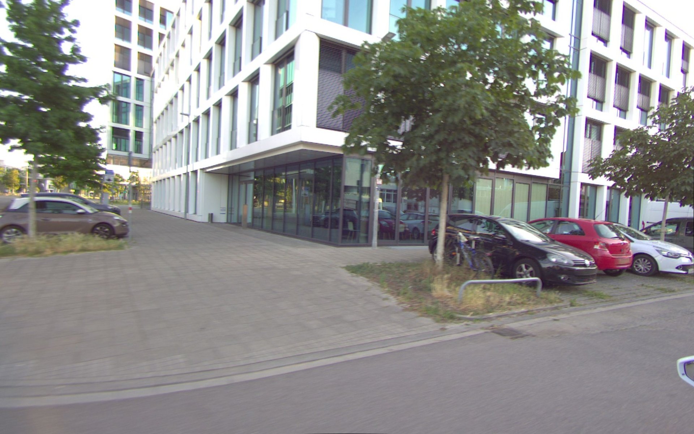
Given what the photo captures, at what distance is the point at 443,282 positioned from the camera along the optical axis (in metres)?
6.70

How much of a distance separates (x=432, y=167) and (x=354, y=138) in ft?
5.67

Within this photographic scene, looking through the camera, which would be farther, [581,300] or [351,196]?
[351,196]

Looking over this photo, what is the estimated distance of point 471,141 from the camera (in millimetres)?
5943

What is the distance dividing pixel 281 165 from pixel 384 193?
83.2 feet

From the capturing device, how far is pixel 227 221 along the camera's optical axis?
21.8m

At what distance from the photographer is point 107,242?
10.4m

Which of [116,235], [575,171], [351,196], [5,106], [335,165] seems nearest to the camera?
[5,106]

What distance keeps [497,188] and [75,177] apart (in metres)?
40.4

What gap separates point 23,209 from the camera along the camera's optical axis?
11.3 meters

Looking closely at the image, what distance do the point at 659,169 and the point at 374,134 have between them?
1115 centimetres

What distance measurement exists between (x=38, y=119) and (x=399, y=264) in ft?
34.1

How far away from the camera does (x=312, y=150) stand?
12.9 m

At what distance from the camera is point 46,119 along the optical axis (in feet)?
30.3

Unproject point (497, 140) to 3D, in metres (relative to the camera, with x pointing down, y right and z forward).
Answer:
(-1.25, 2.43, 5.86)

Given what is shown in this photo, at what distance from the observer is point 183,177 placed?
27420 millimetres

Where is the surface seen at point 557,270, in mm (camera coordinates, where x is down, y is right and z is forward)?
(1016, 4312, 7400)

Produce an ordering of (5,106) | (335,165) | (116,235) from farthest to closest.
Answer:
1. (335,165)
2. (116,235)
3. (5,106)

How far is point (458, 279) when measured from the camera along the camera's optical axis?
7.03 m

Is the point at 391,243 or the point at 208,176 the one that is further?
the point at 208,176

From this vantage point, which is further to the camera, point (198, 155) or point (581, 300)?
point (198, 155)

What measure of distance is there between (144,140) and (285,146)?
1780 inches

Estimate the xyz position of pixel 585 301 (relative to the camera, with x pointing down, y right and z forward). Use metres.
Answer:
(1.46, 4.38, 6.63)
